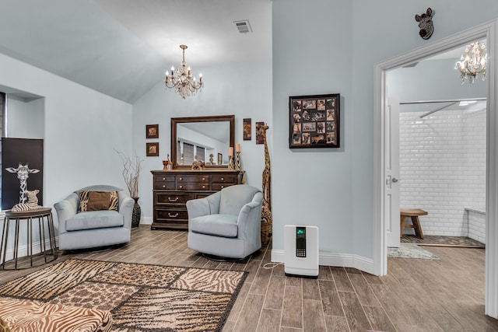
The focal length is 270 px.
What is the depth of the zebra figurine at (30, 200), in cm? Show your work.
Opposite edges: (10, 210), (41, 206)
Actual span ≈ 37.2 cm
Apparent span = √((41 - 10)² + (210 - 206)²) = 31 px
Distance = focal length × actual span / apparent span = 270 × 37.2 / 31 = 324.0 cm
